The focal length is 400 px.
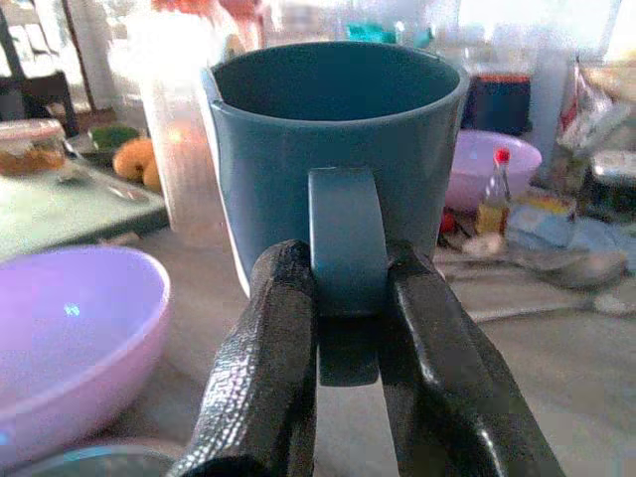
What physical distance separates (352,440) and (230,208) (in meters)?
0.134

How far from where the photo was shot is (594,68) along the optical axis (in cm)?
41.0

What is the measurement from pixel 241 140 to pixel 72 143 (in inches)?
27.34

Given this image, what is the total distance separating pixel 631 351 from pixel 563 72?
0.349 meters

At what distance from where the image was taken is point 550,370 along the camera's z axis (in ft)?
0.740

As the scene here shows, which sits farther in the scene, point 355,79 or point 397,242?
point 355,79

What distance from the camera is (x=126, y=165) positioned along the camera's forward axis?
0.526 m

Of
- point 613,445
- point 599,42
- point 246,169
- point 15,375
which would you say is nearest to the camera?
point 246,169

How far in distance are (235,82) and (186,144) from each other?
224mm

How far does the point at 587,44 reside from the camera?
17.47 inches

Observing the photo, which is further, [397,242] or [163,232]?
[163,232]

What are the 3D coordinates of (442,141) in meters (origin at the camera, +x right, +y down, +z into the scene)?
(0.033, -0.024, 0.105)

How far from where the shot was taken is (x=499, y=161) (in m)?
0.344

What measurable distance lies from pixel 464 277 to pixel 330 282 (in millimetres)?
262

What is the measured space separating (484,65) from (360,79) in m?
0.410

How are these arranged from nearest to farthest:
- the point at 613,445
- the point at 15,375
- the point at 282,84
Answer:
the point at 282,84, the point at 613,445, the point at 15,375

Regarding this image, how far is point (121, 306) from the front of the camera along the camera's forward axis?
24.0cm

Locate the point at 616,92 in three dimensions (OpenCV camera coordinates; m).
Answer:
(0.298, -0.139, 0.397)

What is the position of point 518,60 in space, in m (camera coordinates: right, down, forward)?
(0.241, -0.205, 0.476)

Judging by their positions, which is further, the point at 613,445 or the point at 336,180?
the point at 613,445

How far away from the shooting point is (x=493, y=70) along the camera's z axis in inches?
18.86

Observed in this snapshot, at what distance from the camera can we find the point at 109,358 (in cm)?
16.4

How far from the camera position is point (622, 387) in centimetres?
21.3
